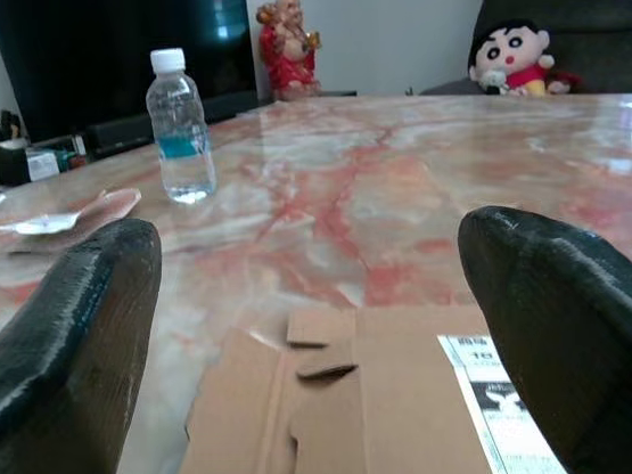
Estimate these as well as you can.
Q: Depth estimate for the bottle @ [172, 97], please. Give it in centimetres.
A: The depth is 42.2 centimetres.
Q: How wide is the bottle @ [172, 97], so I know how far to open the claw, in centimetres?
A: I'd put it at 4.8 centimetres.
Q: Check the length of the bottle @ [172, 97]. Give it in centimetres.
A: I'd put the bottle @ [172, 97] at 13.9 centimetres.
